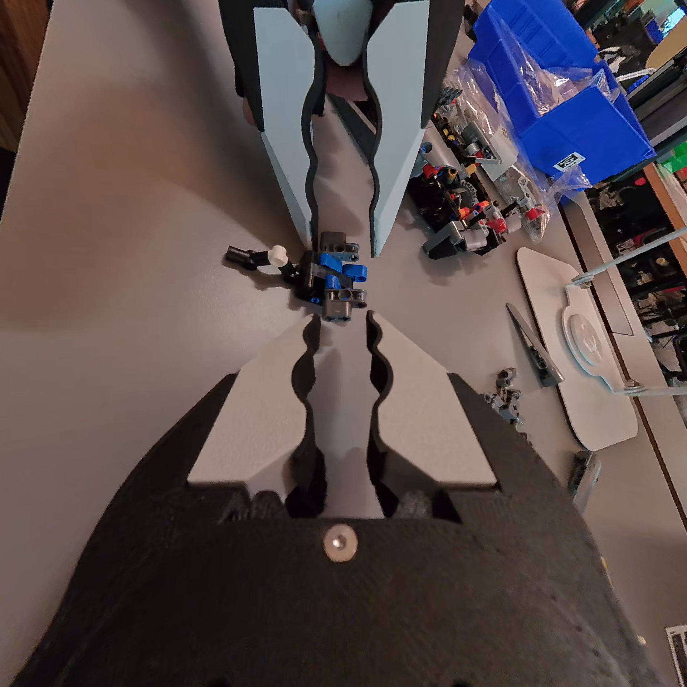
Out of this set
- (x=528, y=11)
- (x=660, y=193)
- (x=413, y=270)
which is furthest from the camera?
(x=660, y=193)

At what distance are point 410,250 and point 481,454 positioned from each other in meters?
0.194

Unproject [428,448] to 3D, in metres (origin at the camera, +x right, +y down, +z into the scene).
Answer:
(0.021, 0.026, 0.070)

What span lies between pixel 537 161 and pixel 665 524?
0.497 m

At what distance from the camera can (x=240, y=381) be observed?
90mm

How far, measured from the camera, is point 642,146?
1.472ft

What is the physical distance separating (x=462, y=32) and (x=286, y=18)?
0.587m

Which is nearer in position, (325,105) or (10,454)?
(10,454)

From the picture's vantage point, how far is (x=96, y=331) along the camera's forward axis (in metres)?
0.114

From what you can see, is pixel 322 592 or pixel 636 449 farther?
pixel 636 449

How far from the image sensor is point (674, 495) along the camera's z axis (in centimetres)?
35.2

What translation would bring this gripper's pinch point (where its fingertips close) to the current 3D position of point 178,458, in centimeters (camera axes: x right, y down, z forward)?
(-3.9, 4.2, -8.5)

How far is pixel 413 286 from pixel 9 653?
24.3 cm

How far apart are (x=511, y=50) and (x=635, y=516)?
0.599 metres

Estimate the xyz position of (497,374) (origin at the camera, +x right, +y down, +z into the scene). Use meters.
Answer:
(0.130, 0.026, 0.243)

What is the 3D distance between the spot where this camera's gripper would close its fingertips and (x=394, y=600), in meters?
0.122

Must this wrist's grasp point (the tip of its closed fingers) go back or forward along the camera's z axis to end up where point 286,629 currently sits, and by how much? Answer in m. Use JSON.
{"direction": "back", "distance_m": 0.112}

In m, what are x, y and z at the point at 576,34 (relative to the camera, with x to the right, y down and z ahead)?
(0.374, -0.498, 0.464)

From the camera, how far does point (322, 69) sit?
0.125m

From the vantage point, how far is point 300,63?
0.405 ft

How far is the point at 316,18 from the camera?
13.0cm

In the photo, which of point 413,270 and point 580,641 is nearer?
point 580,641

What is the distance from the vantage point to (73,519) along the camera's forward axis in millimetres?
95

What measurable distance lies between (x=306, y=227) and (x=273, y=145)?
1.57 inches

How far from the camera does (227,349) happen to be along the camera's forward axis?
0.450 ft

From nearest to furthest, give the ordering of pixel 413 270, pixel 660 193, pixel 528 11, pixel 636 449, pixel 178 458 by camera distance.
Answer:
pixel 178 458 < pixel 413 270 < pixel 636 449 < pixel 528 11 < pixel 660 193

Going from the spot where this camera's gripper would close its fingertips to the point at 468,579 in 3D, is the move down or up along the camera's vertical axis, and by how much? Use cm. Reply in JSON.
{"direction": "down", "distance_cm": 5.2}
